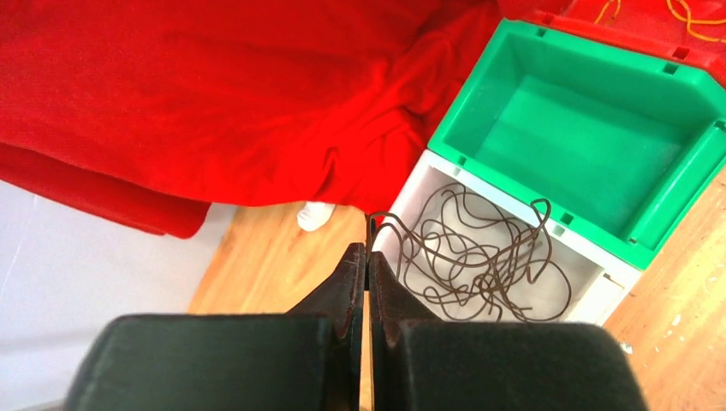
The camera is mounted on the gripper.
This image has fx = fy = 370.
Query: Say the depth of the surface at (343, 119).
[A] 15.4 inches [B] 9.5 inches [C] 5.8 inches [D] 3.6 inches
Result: [A]
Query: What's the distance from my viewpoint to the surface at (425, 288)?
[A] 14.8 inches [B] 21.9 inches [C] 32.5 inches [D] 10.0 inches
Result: [A]
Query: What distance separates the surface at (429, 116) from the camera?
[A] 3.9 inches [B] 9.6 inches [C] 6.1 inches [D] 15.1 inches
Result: [D]
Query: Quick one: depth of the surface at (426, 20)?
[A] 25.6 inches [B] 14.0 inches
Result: [B]
